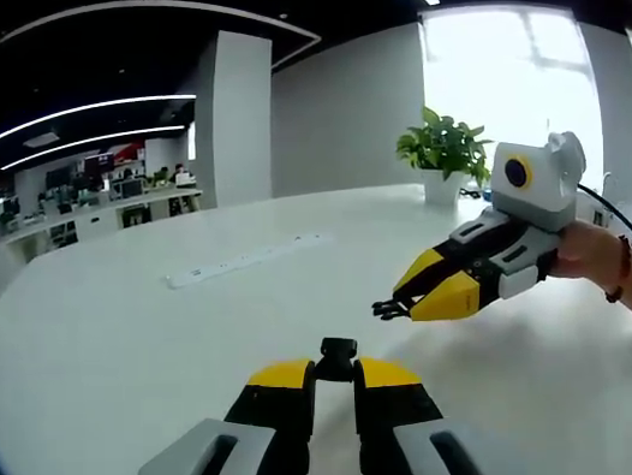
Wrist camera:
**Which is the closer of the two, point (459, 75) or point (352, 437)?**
Point (352, 437).

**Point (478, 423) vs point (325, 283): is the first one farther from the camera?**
No.

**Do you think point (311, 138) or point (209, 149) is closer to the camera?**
Point (209, 149).

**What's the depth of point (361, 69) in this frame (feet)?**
7.8 feet.

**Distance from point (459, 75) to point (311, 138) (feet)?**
6.4 feet.

